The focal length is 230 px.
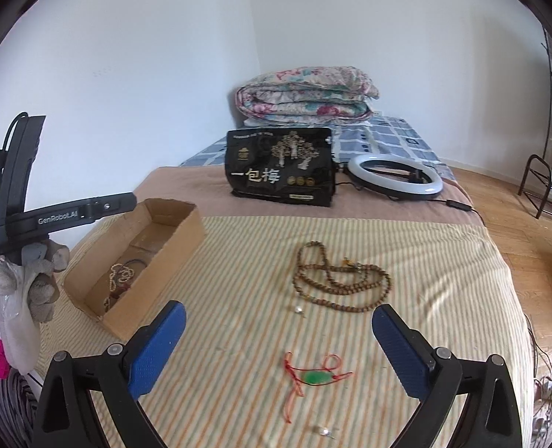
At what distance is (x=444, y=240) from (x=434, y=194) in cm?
14.7

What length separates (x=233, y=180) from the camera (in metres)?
0.50

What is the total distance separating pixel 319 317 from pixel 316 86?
1.07m

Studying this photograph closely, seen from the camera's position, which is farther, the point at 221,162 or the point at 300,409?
the point at 221,162

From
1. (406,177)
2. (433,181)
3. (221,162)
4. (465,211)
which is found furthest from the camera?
(221,162)

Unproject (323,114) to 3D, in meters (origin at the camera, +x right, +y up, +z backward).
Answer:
(0.242, 0.567, -1.054)

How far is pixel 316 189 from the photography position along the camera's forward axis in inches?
16.74

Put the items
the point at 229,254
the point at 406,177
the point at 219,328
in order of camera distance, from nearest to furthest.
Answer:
the point at 219,328
the point at 229,254
the point at 406,177

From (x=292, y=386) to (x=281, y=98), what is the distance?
1.20m

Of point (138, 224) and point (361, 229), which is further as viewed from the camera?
point (138, 224)

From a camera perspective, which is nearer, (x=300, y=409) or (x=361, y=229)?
(x=300, y=409)

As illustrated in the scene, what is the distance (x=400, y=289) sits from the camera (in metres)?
0.26

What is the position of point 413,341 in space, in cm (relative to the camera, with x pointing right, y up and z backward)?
(5.3, -4.4, -6.7)

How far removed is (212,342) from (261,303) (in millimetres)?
80

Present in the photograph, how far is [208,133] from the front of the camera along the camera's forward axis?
1.00 meters

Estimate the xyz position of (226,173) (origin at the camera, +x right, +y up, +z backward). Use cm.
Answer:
(-11.1, 11.3, -49.5)

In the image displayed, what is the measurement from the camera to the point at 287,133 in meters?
0.41

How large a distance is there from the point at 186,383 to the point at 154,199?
13.97 inches

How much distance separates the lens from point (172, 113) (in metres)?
0.76

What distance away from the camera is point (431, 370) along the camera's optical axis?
0.05 m

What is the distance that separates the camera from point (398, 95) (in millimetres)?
1207

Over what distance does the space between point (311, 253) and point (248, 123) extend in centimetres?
107.0

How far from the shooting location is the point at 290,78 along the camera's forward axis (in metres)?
0.97
